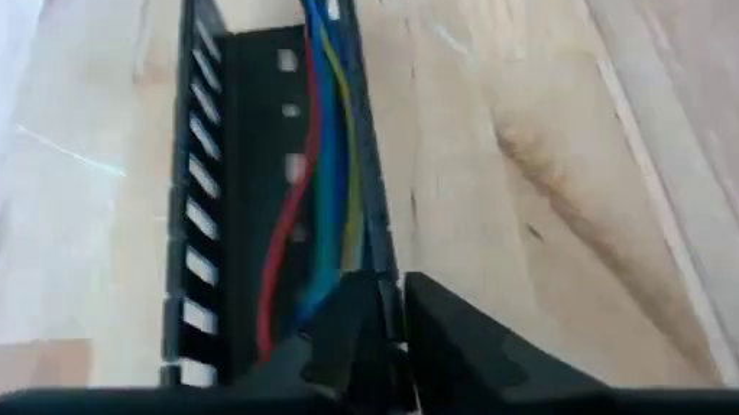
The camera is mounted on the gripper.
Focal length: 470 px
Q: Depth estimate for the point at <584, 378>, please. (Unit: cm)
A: 6.3 centimetres from the camera.
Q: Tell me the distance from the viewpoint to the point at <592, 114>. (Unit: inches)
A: Estimated at 7.1 inches.
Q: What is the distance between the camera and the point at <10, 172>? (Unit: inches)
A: Depth: 6.7 inches.
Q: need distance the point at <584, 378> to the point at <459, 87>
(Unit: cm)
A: Just about 14.2 centimetres.
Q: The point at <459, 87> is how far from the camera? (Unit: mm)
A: 186 millimetres from the camera.
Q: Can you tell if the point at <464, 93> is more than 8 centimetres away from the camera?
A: Yes.
